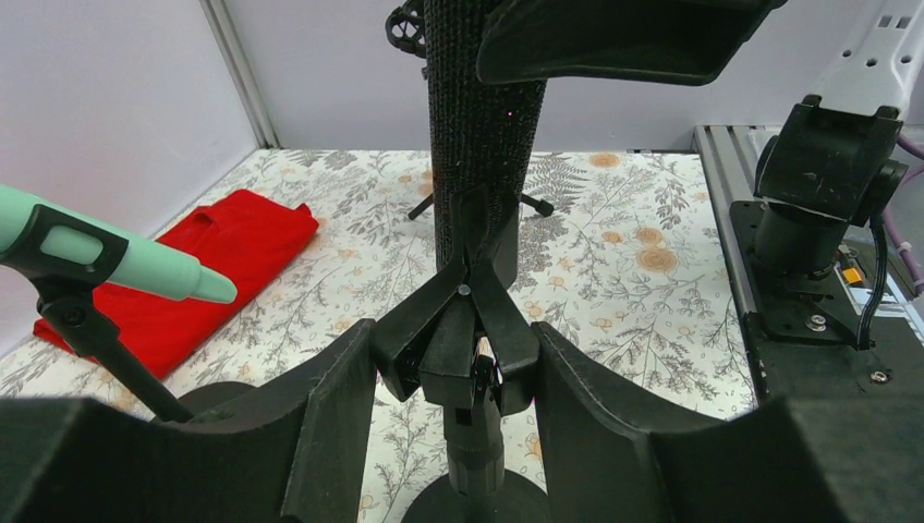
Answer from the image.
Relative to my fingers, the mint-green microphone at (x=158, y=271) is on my left.
